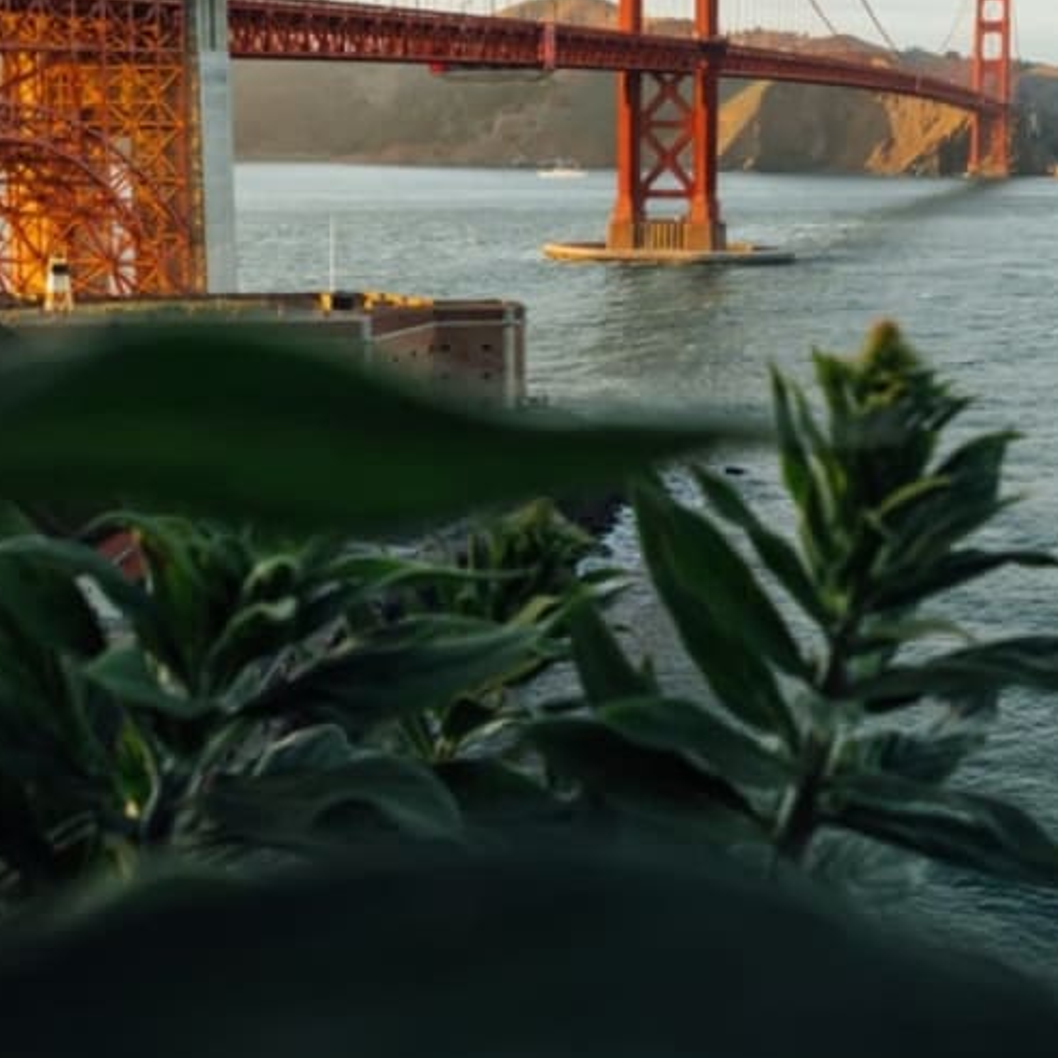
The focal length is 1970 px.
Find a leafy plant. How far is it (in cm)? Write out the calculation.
Pixel: (858, 656)
Edges: (770, 854), (919, 358)
Apparent size = sqrt((919 - 770)^2 + (854 - 358)^2) = 518 px
Real size: about 35.0 cm
Distance from the camera = focal length * real size / apparent size = 1970 * 35.0 / 518 = 133.1 cm
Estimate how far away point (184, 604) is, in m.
1.367
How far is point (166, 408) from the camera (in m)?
1.069
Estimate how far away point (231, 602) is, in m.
1.375
